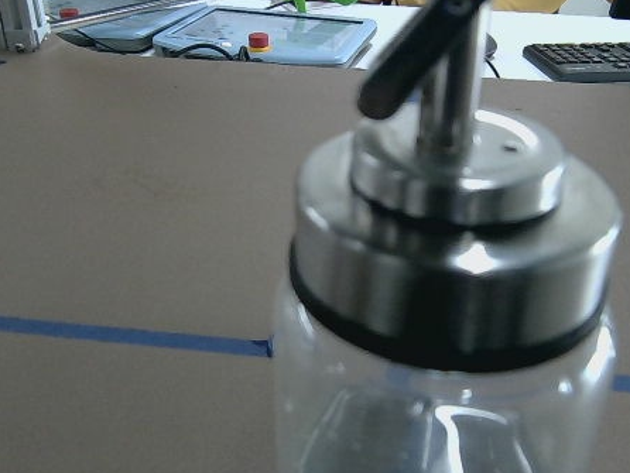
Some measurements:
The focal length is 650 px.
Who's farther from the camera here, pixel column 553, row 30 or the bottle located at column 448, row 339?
pixel column 553, row 30
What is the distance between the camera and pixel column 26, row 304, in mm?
about 335 mm
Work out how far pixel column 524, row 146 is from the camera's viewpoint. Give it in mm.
about 98 mm
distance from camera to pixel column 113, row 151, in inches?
about 18.9 in
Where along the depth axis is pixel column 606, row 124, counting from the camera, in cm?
about 53.6 cm
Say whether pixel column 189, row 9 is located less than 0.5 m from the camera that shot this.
no
